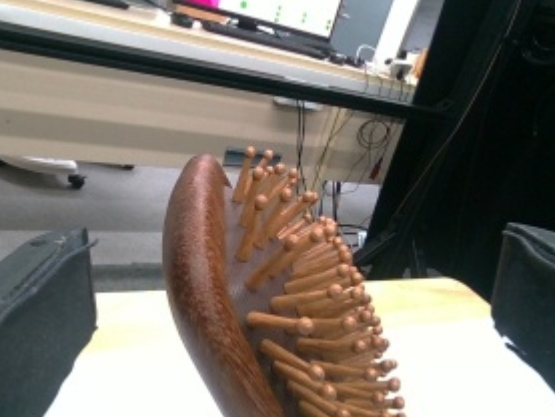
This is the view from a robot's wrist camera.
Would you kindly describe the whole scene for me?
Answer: A hairbrush with many ball-tipped pegs stands in the foreground, with dark gripper fingers at either side. Behind it is an office-like area with a desk, a lit computer screen and some hanging cables. A black frame runs across the upper part of the view and down the right side.
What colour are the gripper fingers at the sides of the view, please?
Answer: The gripper fingers are black or very dark grey.
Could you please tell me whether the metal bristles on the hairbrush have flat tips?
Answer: The bristles actually look wooden, and their tips are rounded.
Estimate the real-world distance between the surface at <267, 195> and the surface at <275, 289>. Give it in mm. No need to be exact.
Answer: The distance is about 22 millimetres.
